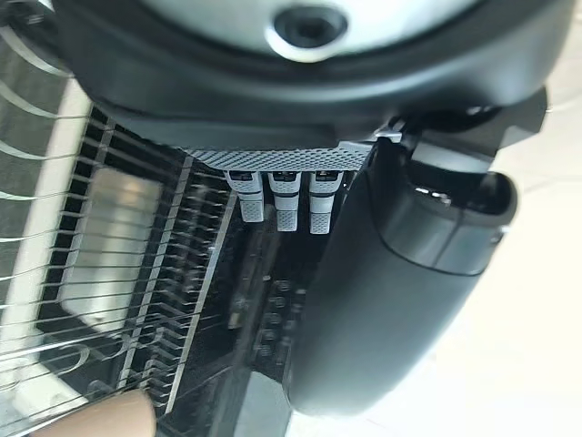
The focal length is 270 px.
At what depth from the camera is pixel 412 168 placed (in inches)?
2.12

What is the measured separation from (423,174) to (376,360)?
48 millimetres

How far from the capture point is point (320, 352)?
7.5cm

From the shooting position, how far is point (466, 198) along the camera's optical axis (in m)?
0.053

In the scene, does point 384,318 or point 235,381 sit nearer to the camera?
point 384,318

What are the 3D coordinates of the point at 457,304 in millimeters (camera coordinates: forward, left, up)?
(62, -35, -17)

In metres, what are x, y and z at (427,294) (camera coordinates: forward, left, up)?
(0.060, -0.027, -0.014)

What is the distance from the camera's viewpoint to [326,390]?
8.0 centimetres

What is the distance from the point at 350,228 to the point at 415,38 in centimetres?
3.8

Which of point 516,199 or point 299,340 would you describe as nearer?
point 516,199

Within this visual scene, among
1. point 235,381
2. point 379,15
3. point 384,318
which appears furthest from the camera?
point 235,381

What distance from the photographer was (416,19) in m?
0.040

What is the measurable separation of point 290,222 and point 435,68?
15.6 centimetres

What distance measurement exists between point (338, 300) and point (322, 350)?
0.017 m

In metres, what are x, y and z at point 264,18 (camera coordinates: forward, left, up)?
(0.040, 0.006, 0.031)

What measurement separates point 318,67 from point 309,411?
0.315 feet

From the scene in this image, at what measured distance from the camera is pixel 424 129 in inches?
2.04

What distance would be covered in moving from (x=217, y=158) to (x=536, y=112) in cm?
9.0

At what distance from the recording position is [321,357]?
0.075 metres

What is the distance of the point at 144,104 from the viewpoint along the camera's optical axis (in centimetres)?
5.0

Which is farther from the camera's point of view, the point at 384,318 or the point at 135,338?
the point at 135,338

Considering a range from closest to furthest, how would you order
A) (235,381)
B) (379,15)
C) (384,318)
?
(379,15)
(384,318)
(235,381)

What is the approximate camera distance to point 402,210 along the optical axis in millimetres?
54
